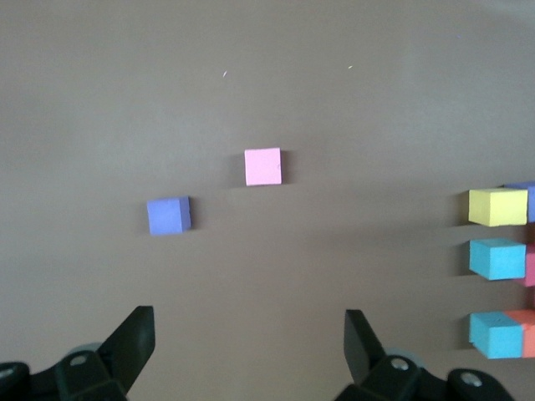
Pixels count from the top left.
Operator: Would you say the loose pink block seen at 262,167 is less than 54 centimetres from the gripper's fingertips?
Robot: Yep
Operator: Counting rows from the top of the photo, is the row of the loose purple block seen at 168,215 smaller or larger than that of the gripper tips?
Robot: Smaller
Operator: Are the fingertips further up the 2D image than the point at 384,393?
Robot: Yep
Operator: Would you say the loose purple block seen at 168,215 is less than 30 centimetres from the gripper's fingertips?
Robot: Nope
